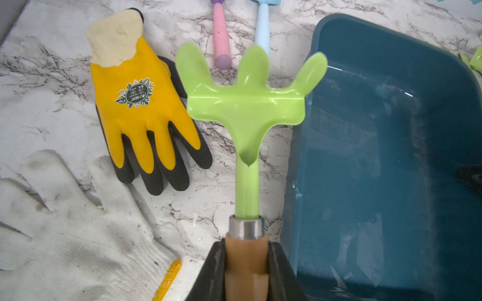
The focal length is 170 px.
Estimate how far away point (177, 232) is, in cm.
19.5
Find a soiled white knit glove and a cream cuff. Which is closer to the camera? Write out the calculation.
Soiled white knit glove: at (65, 221), depth ≈ 17.5 cm
Cream cuff: at (116, 39), depth ≈ 21.2 cm
Comparison: 17.5 < 21.2
Closer: soiled white knit glove
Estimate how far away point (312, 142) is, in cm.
24.4
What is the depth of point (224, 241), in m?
0.088
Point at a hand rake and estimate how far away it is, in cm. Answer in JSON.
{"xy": [246, 104], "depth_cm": 9.3}
